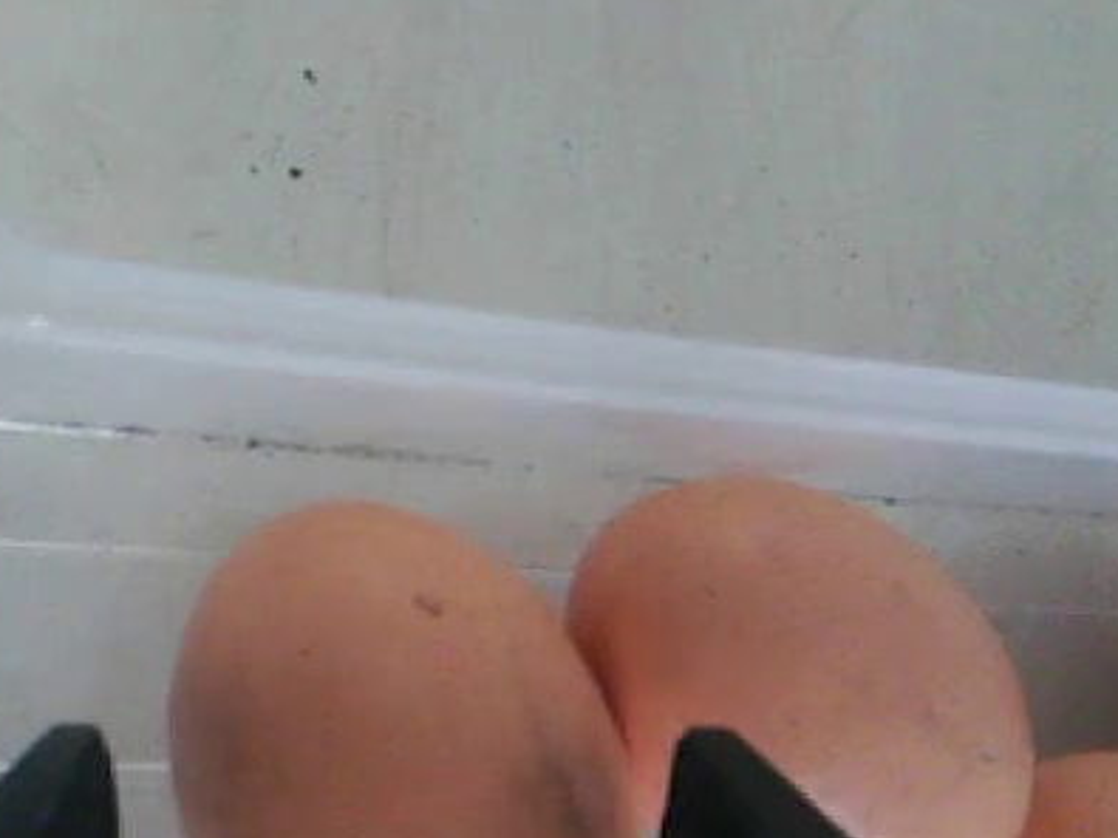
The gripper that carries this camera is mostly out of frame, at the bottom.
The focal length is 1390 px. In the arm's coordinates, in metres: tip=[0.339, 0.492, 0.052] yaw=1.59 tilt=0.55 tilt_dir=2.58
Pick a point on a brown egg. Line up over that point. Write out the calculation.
Brown egg: at (400, 779)
Spot straight below the gripper: (398, 820)
Offset right in the picture ≈ -0.002 m
Offset up in the picture ≈ 0.004 m
Picture right, in the arm's axes = (cos(yaw), sin(yaw)) = (cos(1.59), sin(1.59)) = (-0.019, 1.000)
Picture up, in the arm's axes = (-sin(yaw), cos(yaw)) = (-1.000, -0.019)
Move = offset right × picture right + offset up × picture up = -0.002 × (-0.019, 1.000) + 0.004 × (-1.000, -0.019) = (-0.004, -0.002) m
New position = tip + move = (0.339, 0.492) + (-0.004, -0.002) = (0.335, 0.490) m
Length of the move = √((-0.004)² + (-0.002)²) = 0.004 m
Lined up before moving (within 0.02 m)? 0.004 < 0.02, so yes
